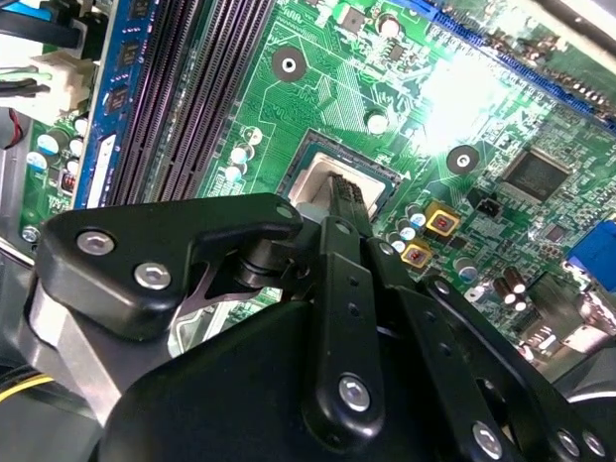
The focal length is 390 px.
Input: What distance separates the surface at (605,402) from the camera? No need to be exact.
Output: 133 mm
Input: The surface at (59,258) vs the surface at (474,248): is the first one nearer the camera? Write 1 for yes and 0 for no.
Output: 1
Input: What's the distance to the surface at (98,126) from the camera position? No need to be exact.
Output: 123 mm
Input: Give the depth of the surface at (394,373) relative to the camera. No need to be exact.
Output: 81 mm
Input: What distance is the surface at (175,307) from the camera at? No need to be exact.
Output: 70 mm
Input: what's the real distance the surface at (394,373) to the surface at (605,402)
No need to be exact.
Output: 104 mm
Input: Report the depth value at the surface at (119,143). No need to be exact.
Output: 146 mm
